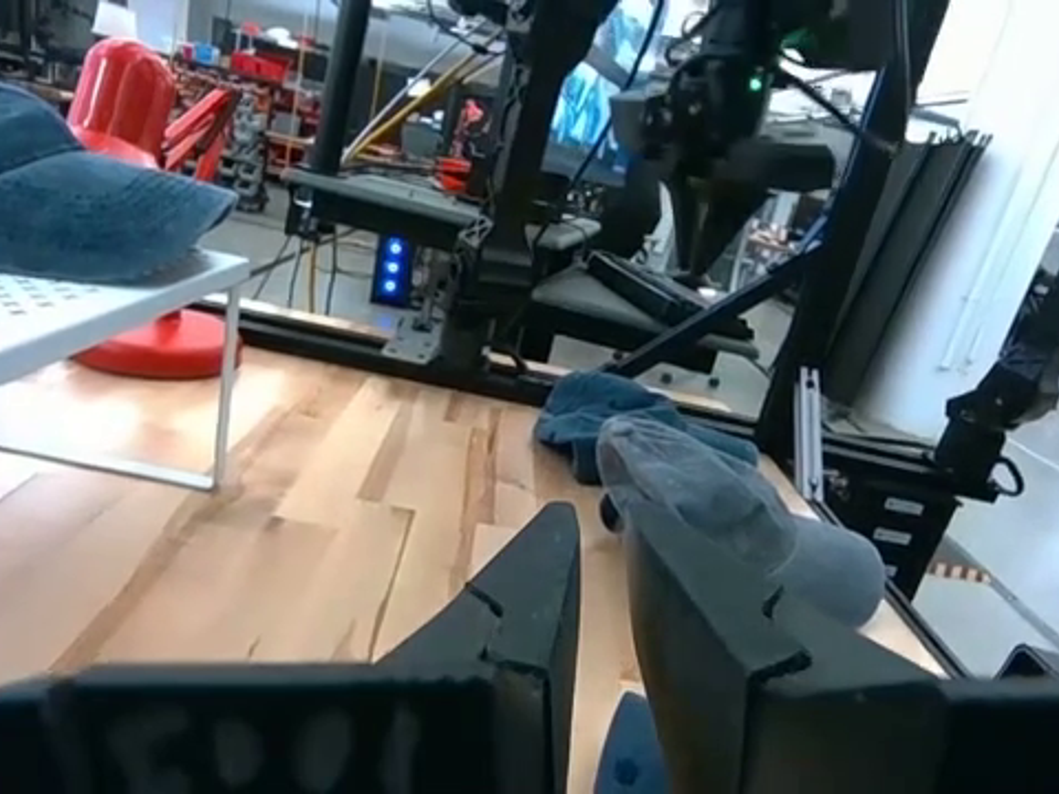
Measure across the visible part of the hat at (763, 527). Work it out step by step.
True span ≈ 20.8 cm
Endpoints: (598, 454), (882, 581)
Span in the image = sqrt((882 - 598)^2 + (581 - 454)^2) = 311 px
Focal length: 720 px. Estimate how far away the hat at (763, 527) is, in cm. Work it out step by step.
Distance from the camera = focal length * true span / span in the image = 720 * 20.8 / 311 = 48.2 cm
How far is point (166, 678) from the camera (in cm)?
3.5
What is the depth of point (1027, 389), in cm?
75.2
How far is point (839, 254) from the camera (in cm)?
74.2
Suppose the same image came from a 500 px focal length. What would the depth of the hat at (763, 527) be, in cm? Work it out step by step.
Distance from the camera = focal length * true span / span in the image = 500 * 20.8 / 311 = 33.4 cm
